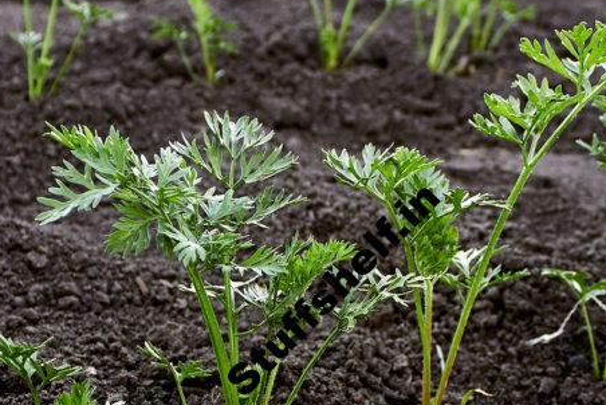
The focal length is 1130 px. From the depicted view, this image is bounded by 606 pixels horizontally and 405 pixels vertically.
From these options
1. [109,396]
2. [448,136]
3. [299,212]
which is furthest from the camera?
[448,136]

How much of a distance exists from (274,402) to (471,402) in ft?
1.52

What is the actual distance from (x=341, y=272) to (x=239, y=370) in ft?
0.88

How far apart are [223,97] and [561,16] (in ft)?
5.90

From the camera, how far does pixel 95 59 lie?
13.2ft

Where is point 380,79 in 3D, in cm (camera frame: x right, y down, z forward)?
(28, -43, 407)

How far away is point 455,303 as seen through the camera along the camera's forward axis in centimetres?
292

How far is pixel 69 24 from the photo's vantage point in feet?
14.5

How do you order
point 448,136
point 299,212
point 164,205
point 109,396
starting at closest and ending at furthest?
point 164,205 → point 109,396 → point 299,212 → point 448,136

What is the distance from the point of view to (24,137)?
3.52 metres

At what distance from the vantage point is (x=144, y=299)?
285cm

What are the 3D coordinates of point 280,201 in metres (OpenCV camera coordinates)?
(-0.04, 0.00, 1.95)

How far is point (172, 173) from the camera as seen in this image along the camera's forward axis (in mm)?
1951

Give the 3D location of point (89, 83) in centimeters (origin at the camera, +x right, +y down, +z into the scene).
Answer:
(-72, -39, 386)

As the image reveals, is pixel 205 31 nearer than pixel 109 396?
No

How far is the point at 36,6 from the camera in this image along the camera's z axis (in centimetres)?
464

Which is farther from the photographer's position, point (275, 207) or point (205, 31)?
point (205, 31)

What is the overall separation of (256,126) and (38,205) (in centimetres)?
136

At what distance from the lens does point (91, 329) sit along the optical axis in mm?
2734

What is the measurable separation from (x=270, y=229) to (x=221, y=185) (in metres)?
0.37

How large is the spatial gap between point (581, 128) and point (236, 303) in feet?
6.21

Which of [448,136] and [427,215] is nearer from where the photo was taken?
[427,215]

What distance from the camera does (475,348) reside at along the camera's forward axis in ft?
9.17
